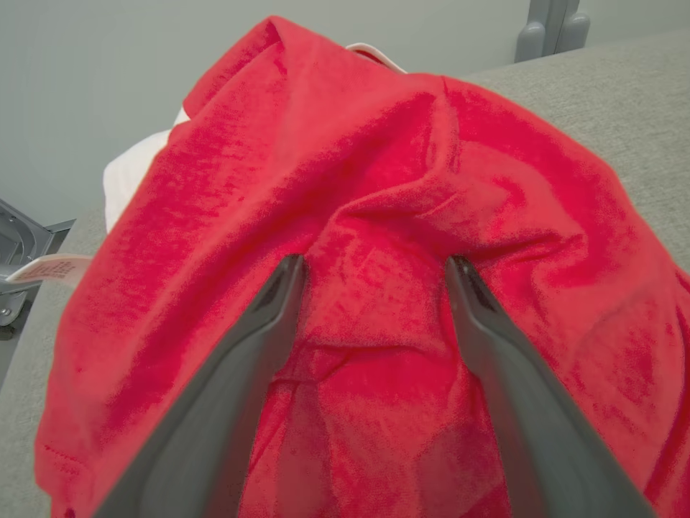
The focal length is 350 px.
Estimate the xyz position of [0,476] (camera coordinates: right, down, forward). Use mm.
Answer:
(-186, 118, 189)

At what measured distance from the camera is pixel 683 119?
175mm

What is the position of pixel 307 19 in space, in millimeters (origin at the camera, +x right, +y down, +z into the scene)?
(-48, -310, 440)

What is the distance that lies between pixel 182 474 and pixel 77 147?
0.704 m

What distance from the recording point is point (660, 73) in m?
0.199

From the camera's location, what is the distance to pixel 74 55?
1.485ft

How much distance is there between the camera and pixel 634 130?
0.586 feet

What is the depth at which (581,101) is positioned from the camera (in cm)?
20.1

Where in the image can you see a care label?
(49, 268)

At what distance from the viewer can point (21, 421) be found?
203 millimetres

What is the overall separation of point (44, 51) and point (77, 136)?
0.476ft

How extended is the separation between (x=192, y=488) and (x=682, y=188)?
0.222 metres

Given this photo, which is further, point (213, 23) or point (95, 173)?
point (95, 173)

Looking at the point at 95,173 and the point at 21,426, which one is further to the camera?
the point at 95,173

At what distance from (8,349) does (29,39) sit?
55.4cm

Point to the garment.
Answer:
(479, 180)

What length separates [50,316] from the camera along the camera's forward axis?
0.785ft

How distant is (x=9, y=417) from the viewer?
0.687 ft

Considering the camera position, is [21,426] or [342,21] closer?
[21,426]
